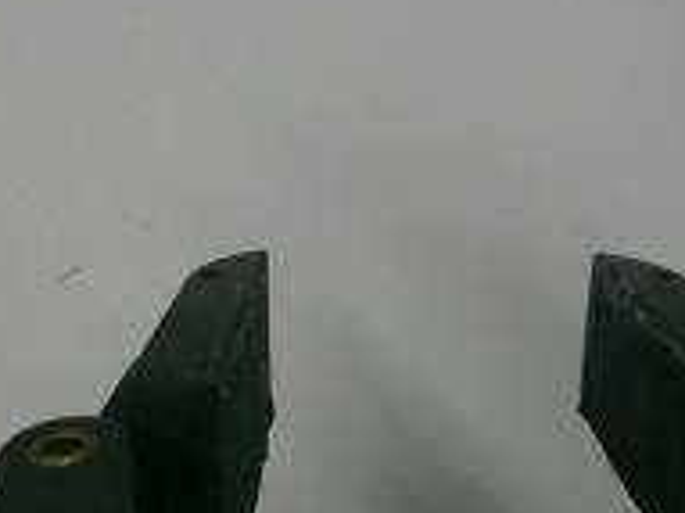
[INFO] 3D dist pixel x=206, y=19 to pixel x=546, y=435: 13.0 cm
[INFO] pixel x=338, y=292 distance from lens: 15.6 cm
[INFO] depth order pixel x=457, y=324 vs pixel x=206, y=19 - farther: pixel x=206, y=19
[INFO] pixel x=91, y=295 camera distance: 16.0 cm
[INFO] depth at pixel x=546, y=435: 13.9 cm
[INFO] pixel x=87, y=489 z distance from camera: 6.4 cm
[INFO] camera depth of pixel x=453, y=41: 18.8 cm
